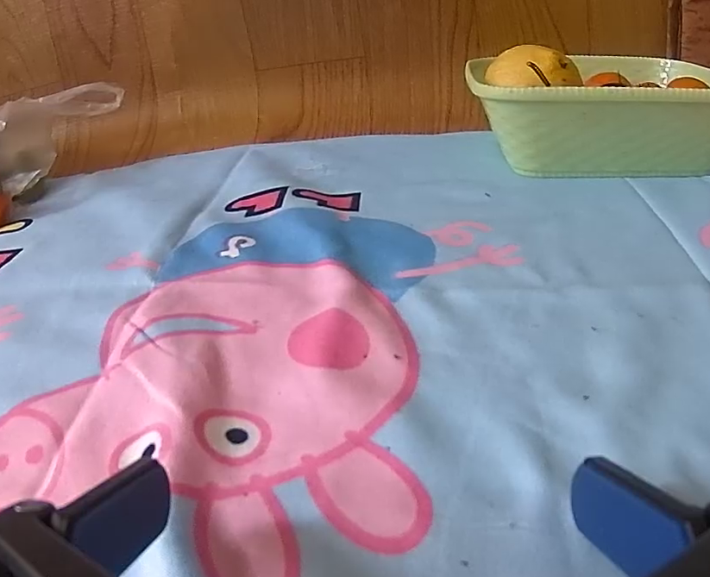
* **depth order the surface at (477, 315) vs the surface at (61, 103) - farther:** the surface at (61, 103)
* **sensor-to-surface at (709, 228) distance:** 26.2 cm
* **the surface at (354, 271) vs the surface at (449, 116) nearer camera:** the surface at (354, 271)
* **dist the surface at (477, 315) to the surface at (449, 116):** 28.8 cm
